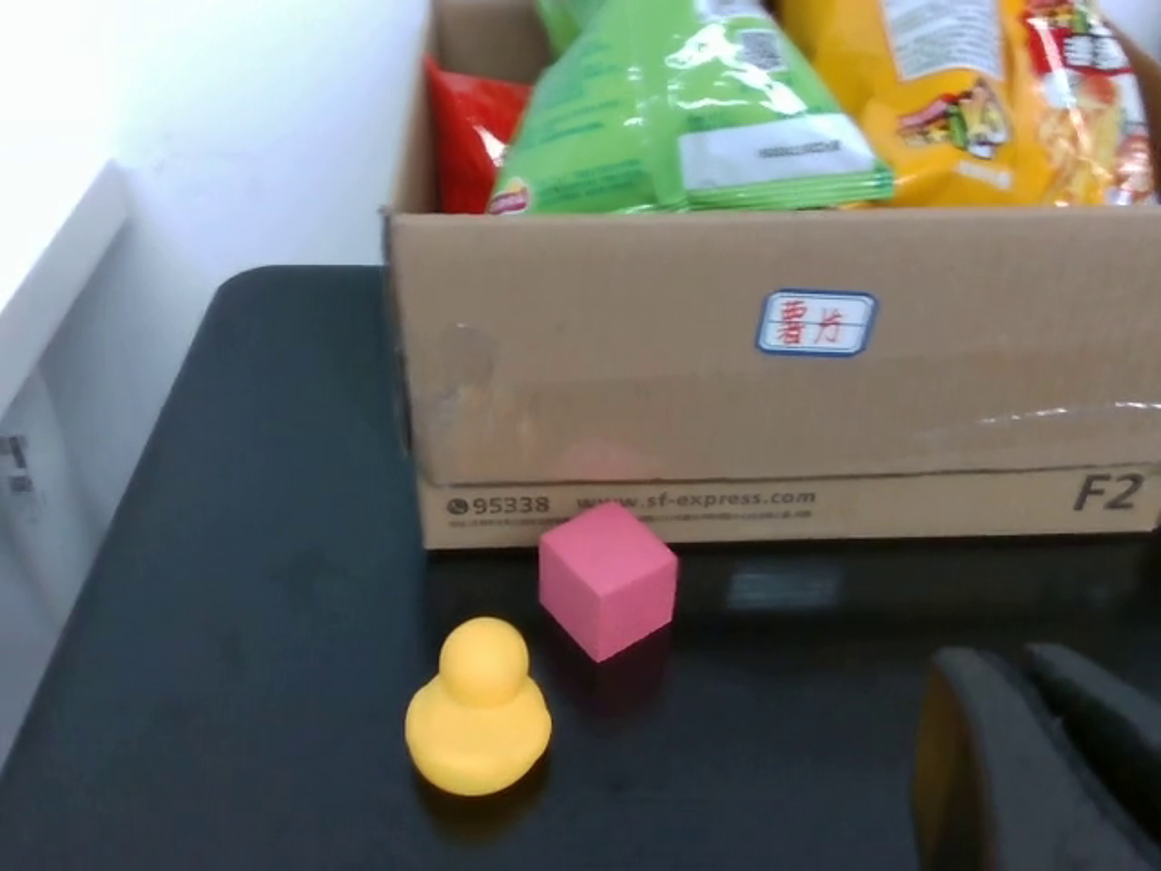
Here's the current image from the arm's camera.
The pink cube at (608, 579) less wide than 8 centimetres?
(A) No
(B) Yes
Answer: (B)
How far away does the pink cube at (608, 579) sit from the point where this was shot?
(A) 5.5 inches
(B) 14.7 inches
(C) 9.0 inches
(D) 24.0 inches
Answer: (B)
